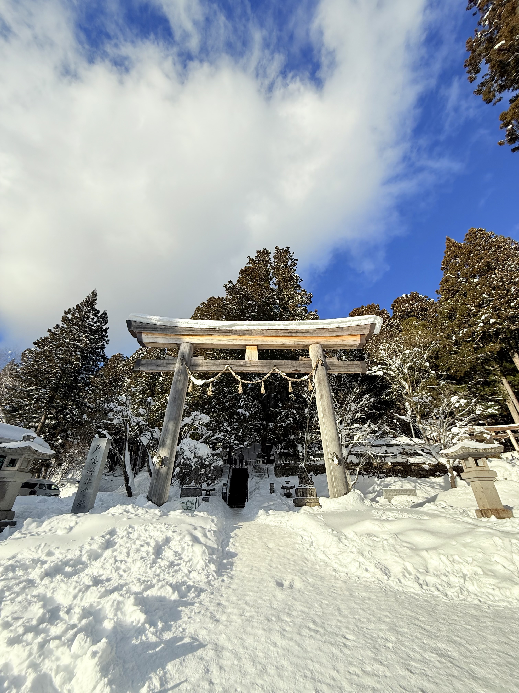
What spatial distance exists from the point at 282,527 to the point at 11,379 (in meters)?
29.1

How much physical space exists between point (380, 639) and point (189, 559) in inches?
108

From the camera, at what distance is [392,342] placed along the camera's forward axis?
20.0m

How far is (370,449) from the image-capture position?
1600 centimetres

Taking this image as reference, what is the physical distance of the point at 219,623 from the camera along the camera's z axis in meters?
2.89

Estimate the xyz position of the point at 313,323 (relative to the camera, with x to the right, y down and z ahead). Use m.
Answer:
(1.67, -0.73, 9.16)

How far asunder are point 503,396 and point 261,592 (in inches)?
749

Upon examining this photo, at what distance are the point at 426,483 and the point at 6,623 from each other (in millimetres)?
15766

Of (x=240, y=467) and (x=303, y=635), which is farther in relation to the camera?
(x=240, y=467)

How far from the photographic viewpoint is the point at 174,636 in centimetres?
264

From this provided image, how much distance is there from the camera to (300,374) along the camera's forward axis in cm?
1938

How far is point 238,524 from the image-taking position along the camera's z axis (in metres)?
6.84

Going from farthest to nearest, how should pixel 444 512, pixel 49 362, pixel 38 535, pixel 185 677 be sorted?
pixel 49 362 → pixel 444 512 → pixel 38 535 → pixel 185 677

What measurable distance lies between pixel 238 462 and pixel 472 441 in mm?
19516

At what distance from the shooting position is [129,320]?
895 centimetres

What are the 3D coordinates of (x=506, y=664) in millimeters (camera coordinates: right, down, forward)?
(1918, 2464, 2285)

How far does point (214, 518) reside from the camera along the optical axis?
234 inches

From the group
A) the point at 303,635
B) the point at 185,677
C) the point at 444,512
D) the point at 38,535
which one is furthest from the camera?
the point at 444,512

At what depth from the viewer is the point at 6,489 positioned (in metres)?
6.68

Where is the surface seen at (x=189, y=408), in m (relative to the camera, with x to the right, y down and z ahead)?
(-4.40, 3.87, 18.41)

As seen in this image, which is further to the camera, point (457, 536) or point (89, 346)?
point (89, 346)

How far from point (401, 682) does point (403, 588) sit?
1939 mm

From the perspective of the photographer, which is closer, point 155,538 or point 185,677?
point 185,677
